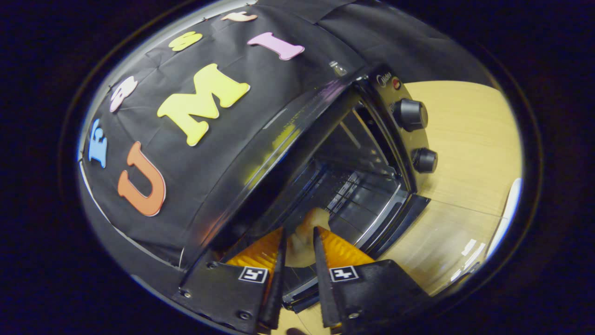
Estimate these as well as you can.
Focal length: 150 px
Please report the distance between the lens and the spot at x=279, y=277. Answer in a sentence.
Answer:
Seen from the camera, the spot at x=279, y=277 lies at a depth of 6.7 cm.
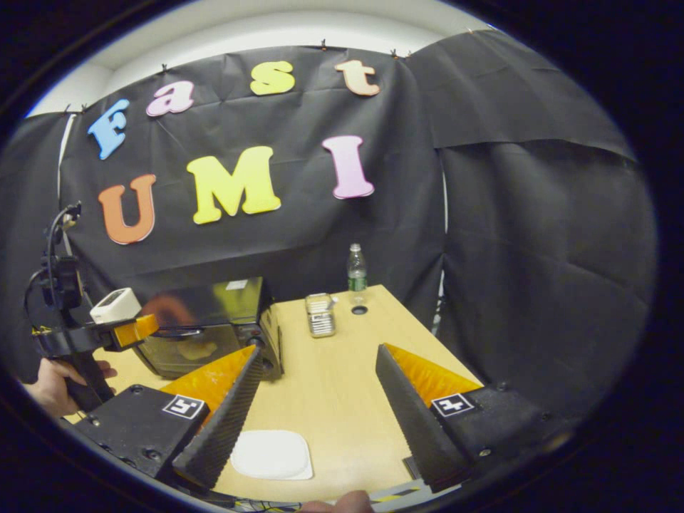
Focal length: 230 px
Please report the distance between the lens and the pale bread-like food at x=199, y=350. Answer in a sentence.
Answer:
Seen from the camera, the pale bread-like food at x=199, y=350 lies at a depth of 35.9 cm.
